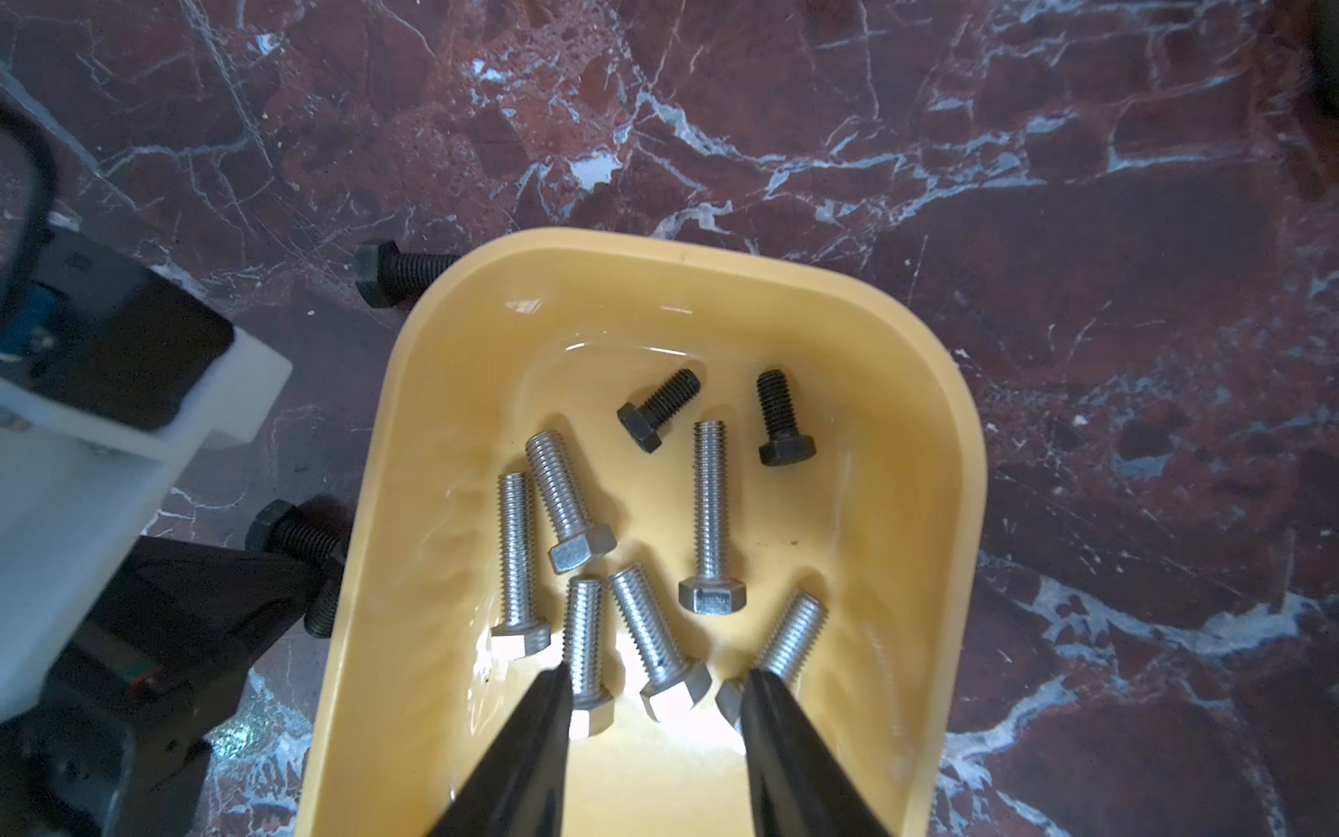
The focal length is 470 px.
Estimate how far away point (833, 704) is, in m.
0.166
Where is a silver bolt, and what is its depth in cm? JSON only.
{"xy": [713, 594], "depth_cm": 16.6}
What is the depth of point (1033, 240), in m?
0.178
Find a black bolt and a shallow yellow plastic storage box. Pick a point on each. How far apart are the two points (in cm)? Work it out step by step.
Black bolt: at (644, 420), depth ≈ 17.5 cm
Shallow yellow plastic storage box: at (560, 321), depth ≈ 18.0 cm
Offset across the image ≈ 4.8 cm
Depth offset = 18.0 - 17.5 = 0.5 cm
Straight-line distance = sqrt(offset across the image^2 + depth offset^2) = sqrt(4.8^2 + 0.5^2) = 4.8 cm
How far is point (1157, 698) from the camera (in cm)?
16.8
